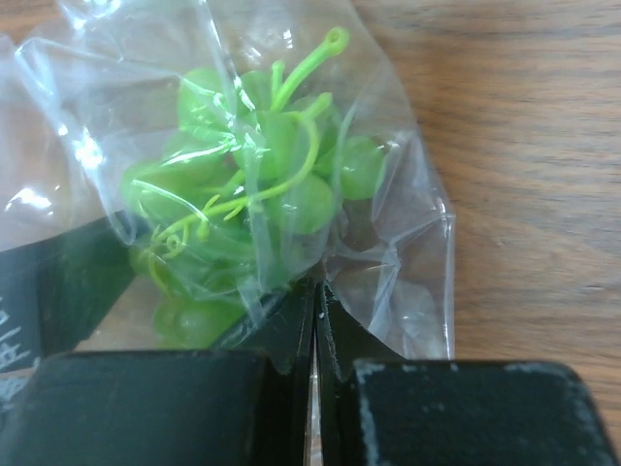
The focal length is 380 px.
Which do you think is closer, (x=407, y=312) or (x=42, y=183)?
(x=407, y=312)

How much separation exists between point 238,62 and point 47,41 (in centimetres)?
8.2

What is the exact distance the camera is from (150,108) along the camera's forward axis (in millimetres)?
138

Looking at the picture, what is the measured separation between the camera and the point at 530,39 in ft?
0.323

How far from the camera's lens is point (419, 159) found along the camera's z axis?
12.1cm

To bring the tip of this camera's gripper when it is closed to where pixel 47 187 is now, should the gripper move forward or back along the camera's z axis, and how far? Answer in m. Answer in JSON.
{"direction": "forward", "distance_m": 0.024}

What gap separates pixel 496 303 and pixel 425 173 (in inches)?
2.14

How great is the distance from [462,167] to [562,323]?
0.217 feet

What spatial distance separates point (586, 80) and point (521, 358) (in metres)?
0.099

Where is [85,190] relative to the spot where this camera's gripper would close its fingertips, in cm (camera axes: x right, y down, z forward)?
(-9.8, -3.8, 1.2)

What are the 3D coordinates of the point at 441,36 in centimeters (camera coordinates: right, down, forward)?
(3.4, -5.6, 10.5)

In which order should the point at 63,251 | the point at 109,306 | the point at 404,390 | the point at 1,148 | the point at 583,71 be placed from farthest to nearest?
the point at 1,148 > the point at 109,306 > the point at 63,251 > the point at 583,71 > the point at 404,390

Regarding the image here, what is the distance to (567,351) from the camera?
135 millimetres

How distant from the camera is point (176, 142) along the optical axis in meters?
0.127

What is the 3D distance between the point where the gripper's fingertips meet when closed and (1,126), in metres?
0.157

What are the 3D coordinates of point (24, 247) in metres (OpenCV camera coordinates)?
(-0.089, 0.002, 0.115)

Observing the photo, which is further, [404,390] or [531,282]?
[531,282]

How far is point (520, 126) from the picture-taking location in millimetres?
108

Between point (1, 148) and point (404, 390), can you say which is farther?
point (1, 148)

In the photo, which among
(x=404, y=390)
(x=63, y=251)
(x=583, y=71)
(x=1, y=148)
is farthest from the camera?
(x=1, y=148)

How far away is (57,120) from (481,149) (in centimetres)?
16.2

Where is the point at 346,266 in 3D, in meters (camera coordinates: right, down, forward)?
(0.011, 0.010, 0.141)

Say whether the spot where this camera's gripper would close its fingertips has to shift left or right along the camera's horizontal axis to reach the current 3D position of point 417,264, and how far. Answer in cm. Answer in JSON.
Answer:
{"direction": "right", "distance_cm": 3.7}

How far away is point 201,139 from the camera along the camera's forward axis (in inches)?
4.84

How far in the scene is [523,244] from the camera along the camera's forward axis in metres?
0.123

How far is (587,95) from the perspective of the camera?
0.100m

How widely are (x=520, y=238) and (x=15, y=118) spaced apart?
0.209m
